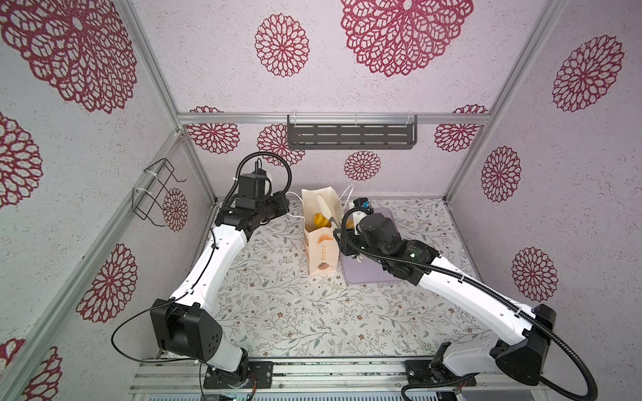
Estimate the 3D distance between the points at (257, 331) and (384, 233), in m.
0.594
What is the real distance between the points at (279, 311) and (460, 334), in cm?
62.0
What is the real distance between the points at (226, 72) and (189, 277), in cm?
71.9
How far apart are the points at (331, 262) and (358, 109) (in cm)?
59.0
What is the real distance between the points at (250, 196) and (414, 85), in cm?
71.0
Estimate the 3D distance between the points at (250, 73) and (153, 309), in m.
0.778
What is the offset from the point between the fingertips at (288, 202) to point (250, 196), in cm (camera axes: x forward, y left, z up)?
-21.7, 6.3, -0.4
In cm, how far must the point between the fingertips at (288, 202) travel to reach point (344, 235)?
26.0
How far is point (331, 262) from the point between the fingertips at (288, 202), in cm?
29.3
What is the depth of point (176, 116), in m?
0.922
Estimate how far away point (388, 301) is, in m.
0.908
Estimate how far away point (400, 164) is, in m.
1.145
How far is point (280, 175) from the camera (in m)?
1.172
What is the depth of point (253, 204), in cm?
59.5
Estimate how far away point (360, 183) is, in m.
1.237
